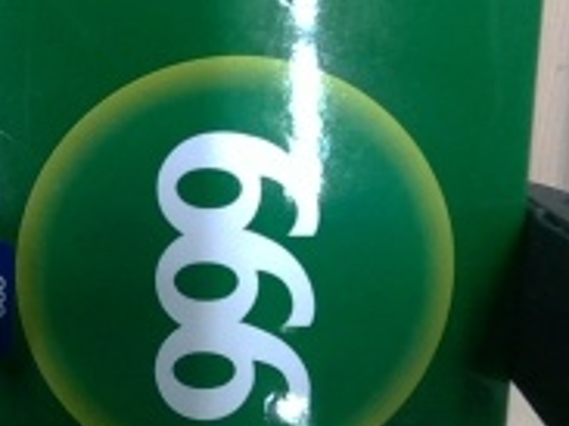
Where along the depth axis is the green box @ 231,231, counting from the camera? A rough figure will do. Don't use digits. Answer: eight centimetres
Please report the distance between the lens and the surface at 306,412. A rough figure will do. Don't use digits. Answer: nine centimetres
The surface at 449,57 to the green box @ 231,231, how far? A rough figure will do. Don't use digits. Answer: three centimetres
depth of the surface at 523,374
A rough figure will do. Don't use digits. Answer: nine centimetres
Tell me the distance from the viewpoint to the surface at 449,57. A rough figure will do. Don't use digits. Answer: eight centimetres
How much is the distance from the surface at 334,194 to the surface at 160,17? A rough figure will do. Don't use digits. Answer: three centimetres
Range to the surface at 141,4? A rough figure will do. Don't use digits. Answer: seven centimetres
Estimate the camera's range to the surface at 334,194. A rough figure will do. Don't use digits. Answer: eight centimetres
